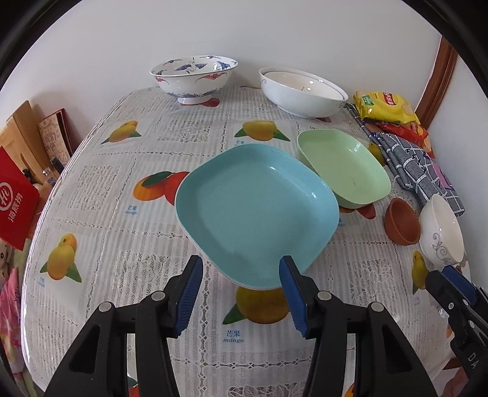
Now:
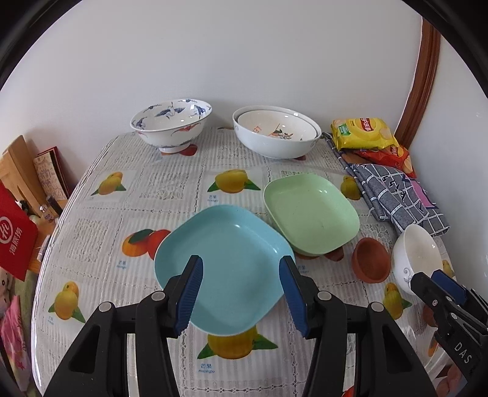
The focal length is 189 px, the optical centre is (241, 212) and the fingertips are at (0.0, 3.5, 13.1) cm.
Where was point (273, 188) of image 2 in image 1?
[303, 139]
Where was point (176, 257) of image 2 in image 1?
[200, 197]
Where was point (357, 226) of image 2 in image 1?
[388, 185]
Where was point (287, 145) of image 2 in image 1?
[316, 101]
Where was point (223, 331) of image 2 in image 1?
[256, 284]
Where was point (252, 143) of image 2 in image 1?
[280, 97]
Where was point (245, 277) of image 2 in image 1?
[280, 224]
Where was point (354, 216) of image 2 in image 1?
[385, 176]
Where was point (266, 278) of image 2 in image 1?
[303, 226]
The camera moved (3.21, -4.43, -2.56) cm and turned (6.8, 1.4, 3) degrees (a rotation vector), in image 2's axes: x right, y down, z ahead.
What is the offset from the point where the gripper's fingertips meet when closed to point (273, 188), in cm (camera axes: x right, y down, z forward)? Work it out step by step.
Same point in image 1: (303, 139)
Lens distortion: too large to triangulate
Depth by eye ≈ 29.3 cm
Right of the camera = (x − centre x) × depth / focal length = (273 − 241) × 29.3 / 189 = 5.0 cm
Down from the camera = (y − centre y) × depth / focal length = (188 − 212) × 29.3 / 189 = -3.7 cm
From the fingertips = (right, down, depth) − fingertips = (5.0, -3.7, 29.3) − (0.0, 3.5, 13.1) = (5.0, -7.2, 16.2) cm
Would the fingertips close on that exact spot? no
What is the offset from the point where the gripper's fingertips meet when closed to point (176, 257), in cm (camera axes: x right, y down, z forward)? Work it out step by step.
Same point in image 1: (200, 197)
Lens distortion: too large to triangulate
Depth by eye ≈ 21.4 cm
Right of the camera ≈ -7.8 cm
Down from the camera ≈ 5.4 cm
From the fingertips = (right, down, depth) − fingertips = (-7.8, 5.4, 21.4) − (0.0, 3.5, 13.1) = (-7.8, 1.9, 8.3) cm
Would the fingertips close on that exact spot? no
